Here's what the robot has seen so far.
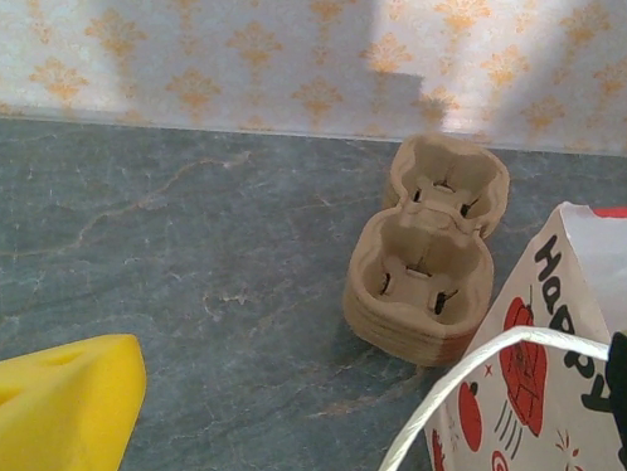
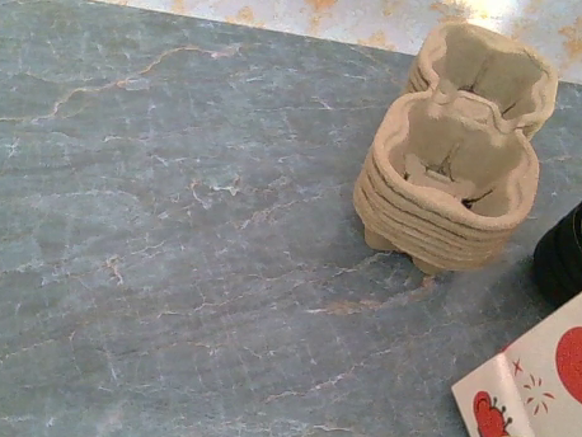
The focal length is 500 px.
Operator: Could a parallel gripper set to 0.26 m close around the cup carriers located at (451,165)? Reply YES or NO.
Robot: YES.
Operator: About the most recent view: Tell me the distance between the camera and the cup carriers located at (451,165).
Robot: About 0.362 m.
